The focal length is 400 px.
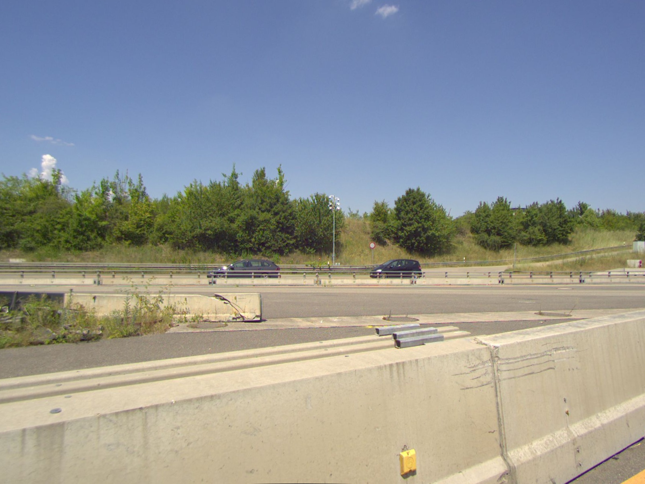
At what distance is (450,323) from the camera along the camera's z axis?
25.7ft

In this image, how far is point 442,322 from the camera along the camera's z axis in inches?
311

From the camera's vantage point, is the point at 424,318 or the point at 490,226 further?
the point at 490,226

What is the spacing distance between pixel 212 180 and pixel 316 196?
477 inches

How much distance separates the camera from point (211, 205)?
43812 millimetres

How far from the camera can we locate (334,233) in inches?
1911

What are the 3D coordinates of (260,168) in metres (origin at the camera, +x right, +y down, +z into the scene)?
(-7.67, -8.69, 48.61)

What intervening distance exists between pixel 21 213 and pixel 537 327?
161 feet

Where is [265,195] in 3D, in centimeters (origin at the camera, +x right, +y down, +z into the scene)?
(-677, -524, 4611)

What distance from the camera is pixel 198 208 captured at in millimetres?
42894

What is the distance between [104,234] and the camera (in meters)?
42.5

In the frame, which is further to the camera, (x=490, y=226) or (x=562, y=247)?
(x=562, y=247)

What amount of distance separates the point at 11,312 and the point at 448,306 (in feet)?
30.7

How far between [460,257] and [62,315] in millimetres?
57161

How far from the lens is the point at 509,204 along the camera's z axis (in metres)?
69.3

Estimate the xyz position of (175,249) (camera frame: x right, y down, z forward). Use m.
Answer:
(-16.05, 0.81, 42.51)

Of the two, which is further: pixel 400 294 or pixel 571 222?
pixel 571 222

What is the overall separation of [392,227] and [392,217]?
6.39ft

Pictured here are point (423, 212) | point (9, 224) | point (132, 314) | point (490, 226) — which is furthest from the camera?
point (490, 226)

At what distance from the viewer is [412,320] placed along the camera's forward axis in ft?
26.3

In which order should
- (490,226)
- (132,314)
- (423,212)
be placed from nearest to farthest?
(132,314) < (423,212) < (490,226)

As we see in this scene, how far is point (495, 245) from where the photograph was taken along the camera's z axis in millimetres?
63901

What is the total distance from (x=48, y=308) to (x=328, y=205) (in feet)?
121
